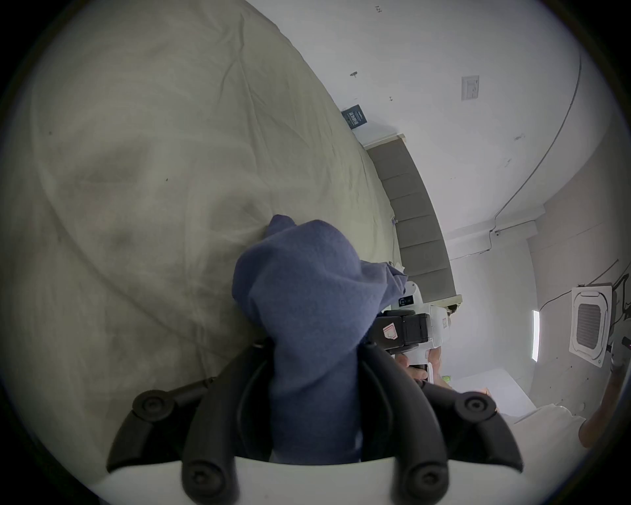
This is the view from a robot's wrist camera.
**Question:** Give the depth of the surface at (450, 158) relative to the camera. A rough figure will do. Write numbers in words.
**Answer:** One hundred forty centimetres

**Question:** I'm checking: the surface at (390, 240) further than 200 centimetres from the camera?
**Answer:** No

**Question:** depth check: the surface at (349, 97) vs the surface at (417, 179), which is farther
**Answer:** The surface at (417, 179)

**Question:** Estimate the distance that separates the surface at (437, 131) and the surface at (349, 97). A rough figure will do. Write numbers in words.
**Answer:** Eighty-two centimetres

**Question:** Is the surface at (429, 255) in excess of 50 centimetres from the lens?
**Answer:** Yes

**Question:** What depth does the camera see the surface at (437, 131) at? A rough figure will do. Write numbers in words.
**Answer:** One hundred nine centimetres

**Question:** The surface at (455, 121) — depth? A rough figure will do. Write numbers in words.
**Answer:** Ninety-five centimetres

